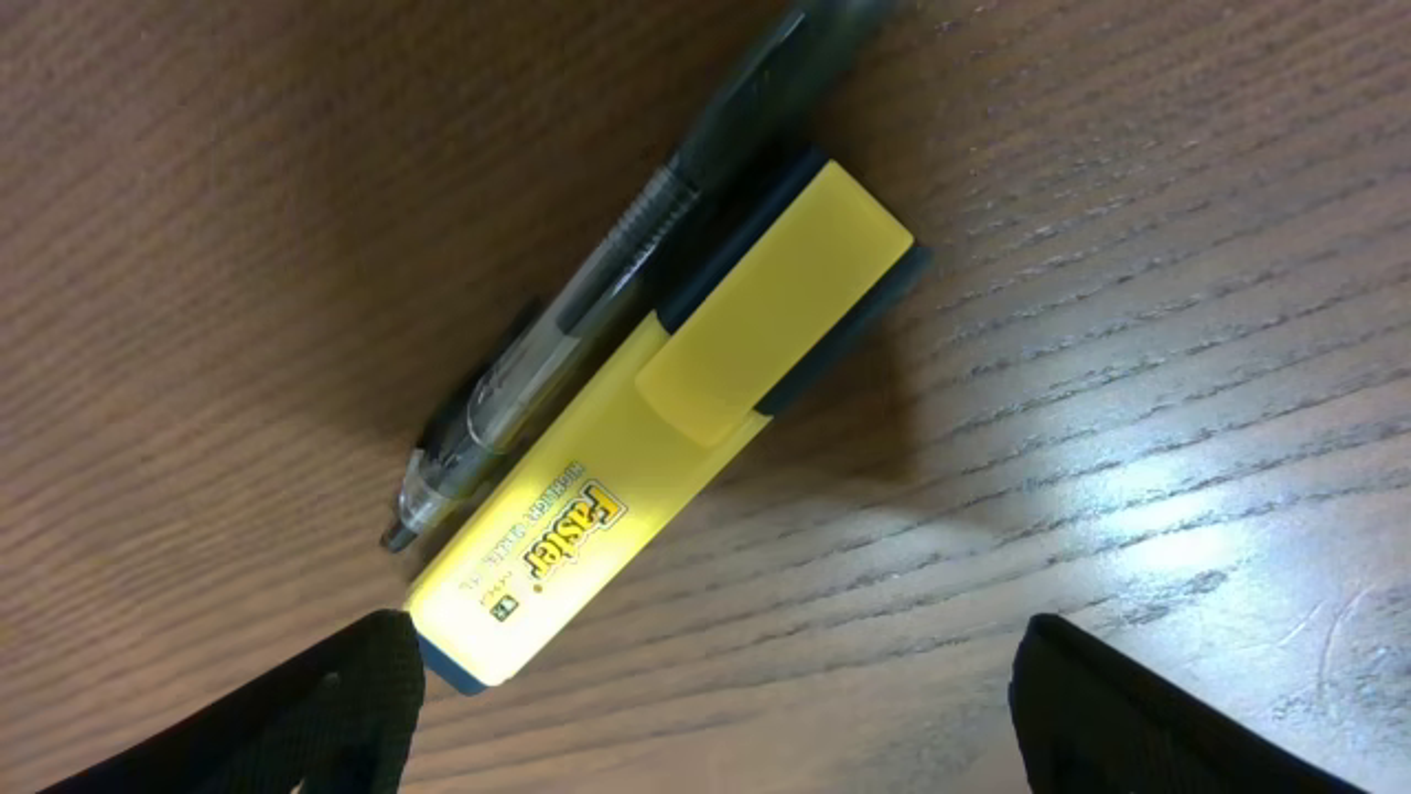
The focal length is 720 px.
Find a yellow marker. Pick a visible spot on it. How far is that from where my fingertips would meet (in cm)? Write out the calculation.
Where the fingertips would meet: at (704, 651), depth: about 9.5 cm
Yellow marker: at (821, 261), depth: about 9.5 cm
Ahead = object depth - fingertip depth = 9.5 - 9.5 = 0.0 cm
Right of the fingertips: about 1.6 cm
Down from the fingertips: about -5.2 cm
Straight-line distance = sqrt(ahead^2 + right^2 + down^2) = sqrt(0.0^2 + 1.6^2 + (-5.2)^2) = 5.4 cm
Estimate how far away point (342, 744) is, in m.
0.079
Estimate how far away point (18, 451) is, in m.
0.150
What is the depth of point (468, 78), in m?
0.110
